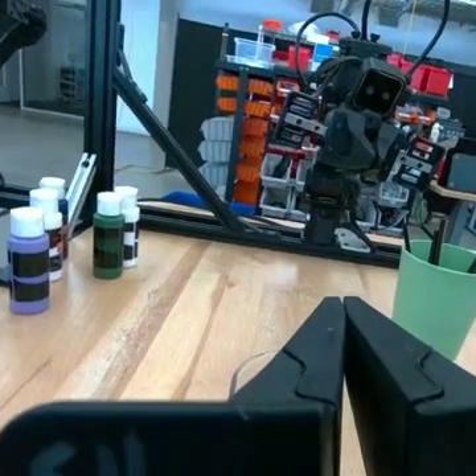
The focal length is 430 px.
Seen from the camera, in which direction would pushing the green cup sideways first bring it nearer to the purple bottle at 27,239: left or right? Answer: Left.
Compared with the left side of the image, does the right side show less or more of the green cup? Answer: More.
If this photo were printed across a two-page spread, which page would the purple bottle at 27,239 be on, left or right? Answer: Left.
